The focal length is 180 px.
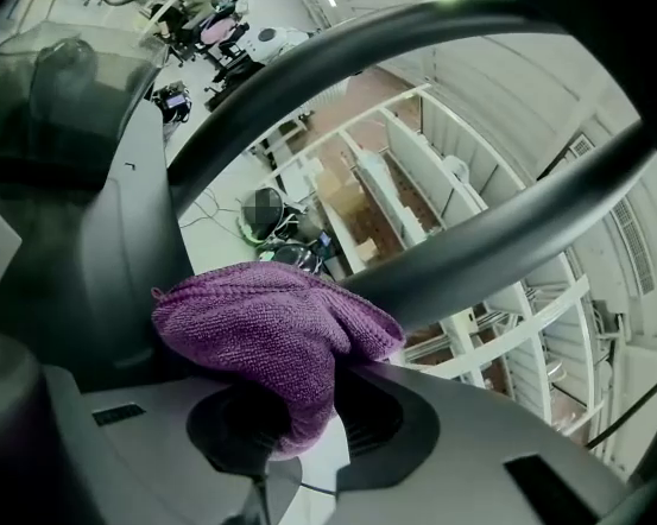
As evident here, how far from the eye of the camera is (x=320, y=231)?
5.005ft

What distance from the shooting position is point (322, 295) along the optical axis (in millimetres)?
95

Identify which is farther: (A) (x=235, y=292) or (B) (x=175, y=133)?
(B) (x=175, y=133)

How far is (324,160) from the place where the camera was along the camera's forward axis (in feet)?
7.355

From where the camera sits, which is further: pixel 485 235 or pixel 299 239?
pixel 299 239

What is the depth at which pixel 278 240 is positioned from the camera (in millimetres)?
1271

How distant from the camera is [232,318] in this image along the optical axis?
69mm

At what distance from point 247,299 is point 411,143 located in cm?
165.3

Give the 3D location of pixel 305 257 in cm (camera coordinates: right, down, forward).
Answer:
(-13.9, -3.3, 110.0)

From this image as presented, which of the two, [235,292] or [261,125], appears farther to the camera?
[261,125]

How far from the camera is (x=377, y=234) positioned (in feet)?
5.936

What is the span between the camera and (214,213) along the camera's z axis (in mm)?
1025

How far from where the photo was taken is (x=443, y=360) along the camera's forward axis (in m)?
1.340

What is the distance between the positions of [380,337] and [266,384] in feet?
0.192

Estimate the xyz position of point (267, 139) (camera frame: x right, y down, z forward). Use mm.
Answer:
(-1051, -2203, 2763)

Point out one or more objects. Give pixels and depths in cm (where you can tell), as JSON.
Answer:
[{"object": "purple cloth", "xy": [270, 330], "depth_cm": 7.2}, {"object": "dark curved bar", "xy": [437, 21]}]

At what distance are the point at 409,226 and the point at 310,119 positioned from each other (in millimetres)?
2662

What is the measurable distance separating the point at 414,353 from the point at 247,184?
221.3 centimetres
